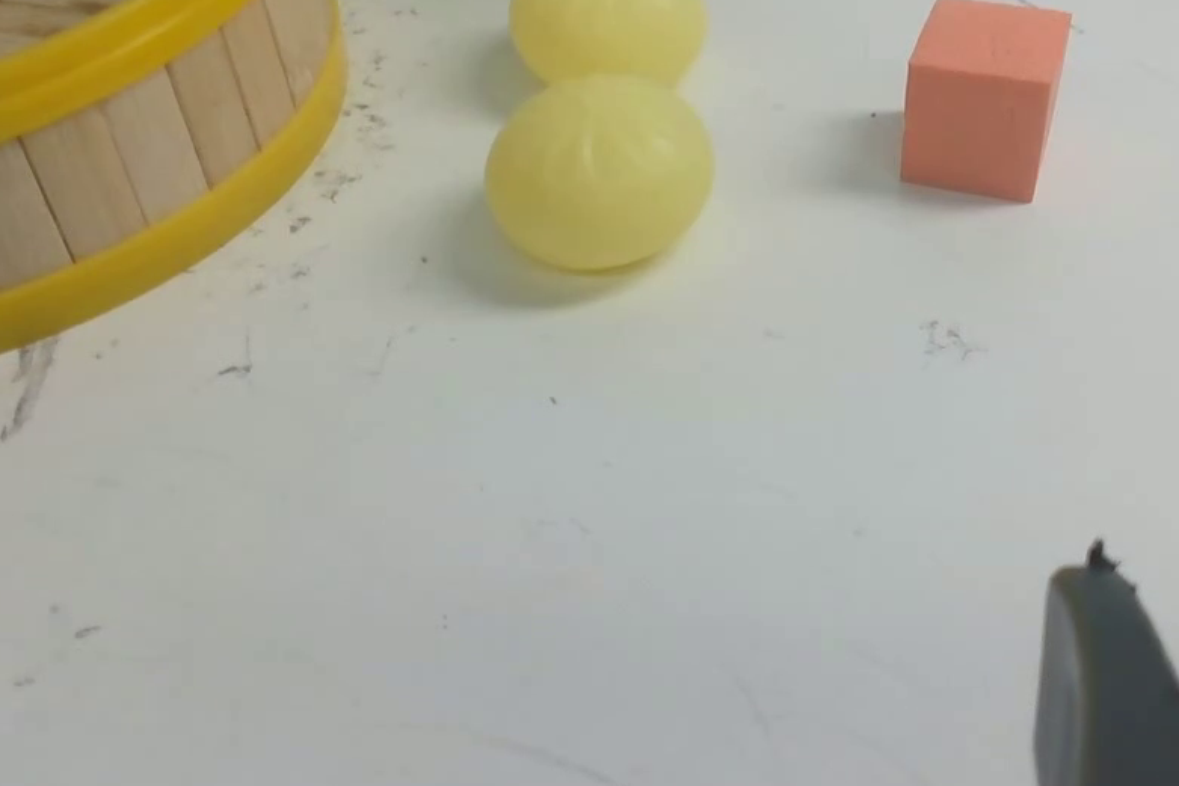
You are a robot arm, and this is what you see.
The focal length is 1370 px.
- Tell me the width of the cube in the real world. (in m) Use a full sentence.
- The breadth of the cube is about 0.036 meters.
